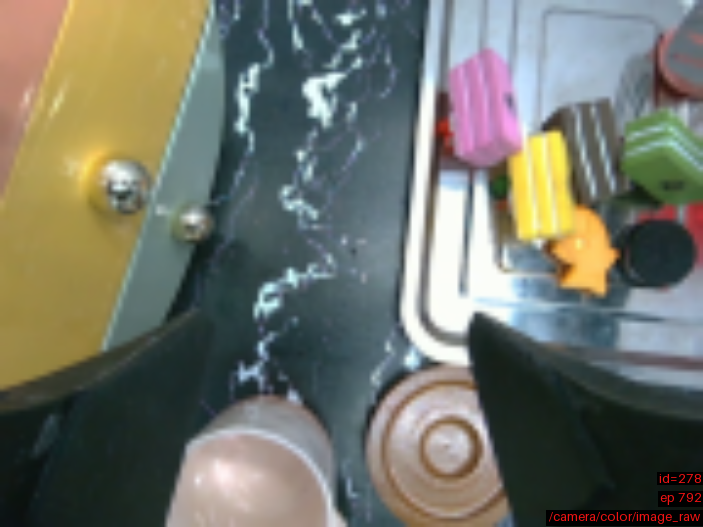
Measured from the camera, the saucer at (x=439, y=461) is 280 millimeters away.
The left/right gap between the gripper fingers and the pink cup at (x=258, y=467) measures 53 millimeters left.
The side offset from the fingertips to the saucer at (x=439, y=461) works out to 65 millimeters right.
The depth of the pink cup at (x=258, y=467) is 278 millimeters.
